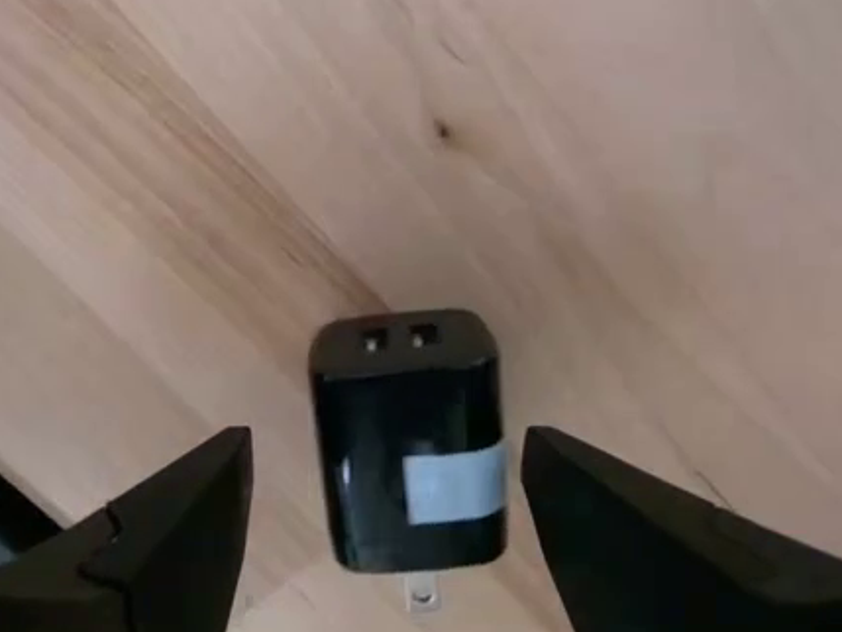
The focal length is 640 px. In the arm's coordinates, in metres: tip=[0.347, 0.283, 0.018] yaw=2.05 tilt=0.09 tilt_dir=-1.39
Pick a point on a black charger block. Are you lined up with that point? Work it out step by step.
Black charger block: at (409, 464)
Going straight down, the gripper lands at: (398, 454)
Gap right in the picture ≈ 0.002 m
Gap up in the picture ≈ 0.000 m
Picture right, in the arm's axes = (cos(yaw), sin(yaw)) = (cos(2.05), sin(2.05)) = (-0.461, 0.887)
Picture up, in the arm's axes = (-sin(yaw), cos(yaw)) = (-0.887, -0.461)
Move = gap right × picture right + gap up × picture up = 0.002 × (-0.461, 0.887) + 0.000 × (-0.887, -0.461) = (-0.001, 0.002) m
Goal = tip + move = (0.347, 0.283) + (-0.001, 0.002) = (0.346, 0.285) m
Length of the move = √((-0.001)² + 0.002²) = 0.002 m
Lined up (within 0.02 m)? 0.002 < 0.02, so yes
